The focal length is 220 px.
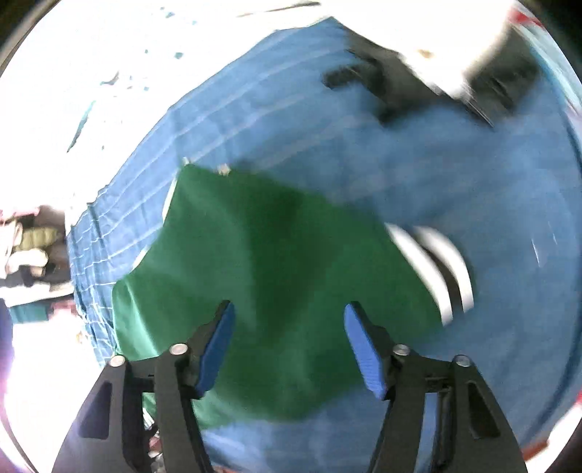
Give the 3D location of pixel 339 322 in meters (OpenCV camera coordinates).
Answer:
(0.031, 0.047, 0.132)

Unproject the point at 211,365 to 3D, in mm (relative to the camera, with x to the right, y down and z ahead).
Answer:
(-31, 47, 76)

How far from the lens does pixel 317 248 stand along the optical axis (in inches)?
5.55

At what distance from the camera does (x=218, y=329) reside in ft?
0.296

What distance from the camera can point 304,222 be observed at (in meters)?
0.144

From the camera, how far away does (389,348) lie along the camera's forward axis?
75mm

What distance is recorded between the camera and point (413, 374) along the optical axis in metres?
0.059

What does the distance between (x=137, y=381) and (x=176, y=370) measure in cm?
1.9

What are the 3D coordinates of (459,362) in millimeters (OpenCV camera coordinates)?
(66, 45, 59)

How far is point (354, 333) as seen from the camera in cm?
9.8

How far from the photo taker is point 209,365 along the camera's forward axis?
7.4 cm

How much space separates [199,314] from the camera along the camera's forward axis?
146mm

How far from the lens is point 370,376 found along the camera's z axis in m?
0.071
